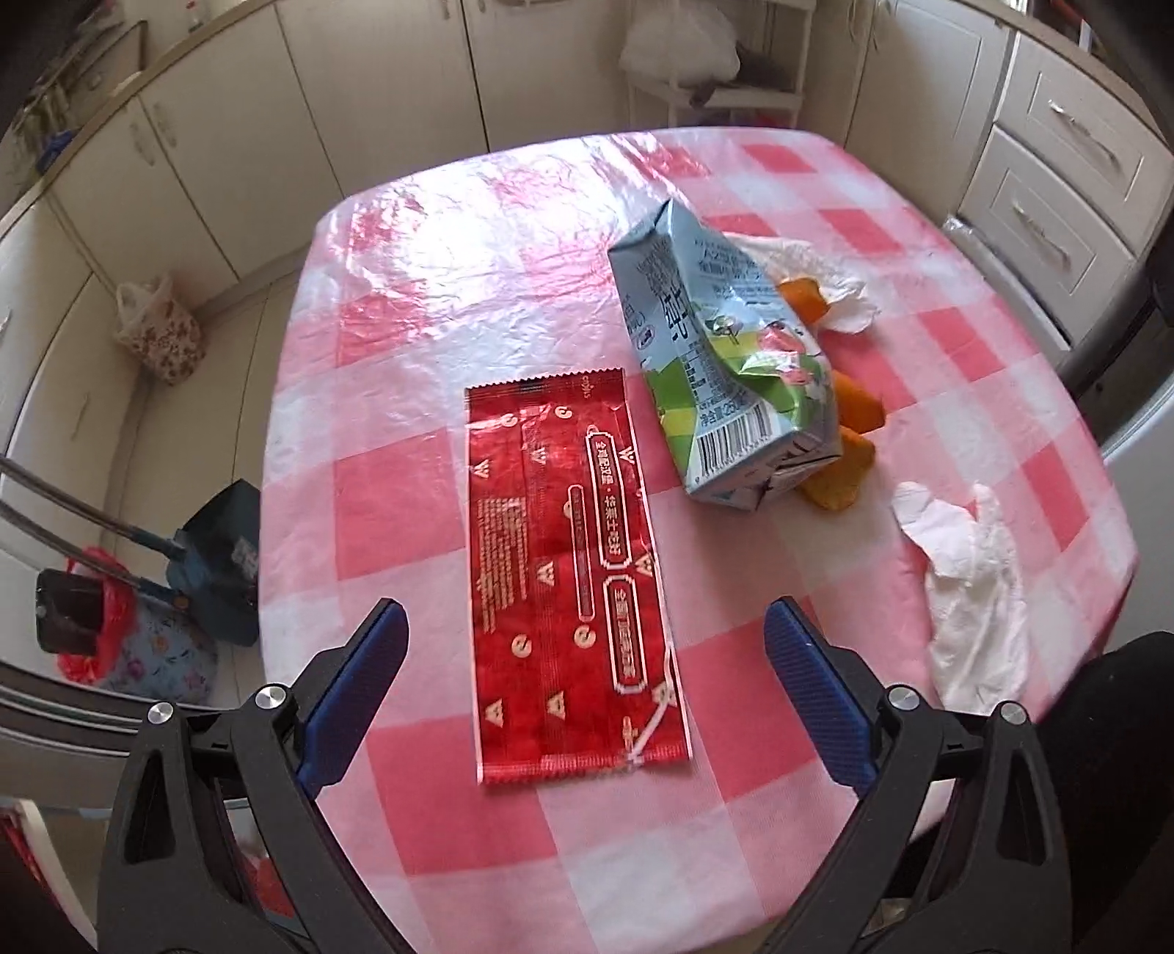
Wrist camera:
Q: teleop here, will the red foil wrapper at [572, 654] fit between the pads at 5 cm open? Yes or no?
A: no
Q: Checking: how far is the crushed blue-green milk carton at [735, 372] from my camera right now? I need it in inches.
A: around 5.3 in
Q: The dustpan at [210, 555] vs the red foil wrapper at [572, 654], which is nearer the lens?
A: the red foil wrapper
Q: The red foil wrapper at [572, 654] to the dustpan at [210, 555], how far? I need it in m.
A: around 0.728 m
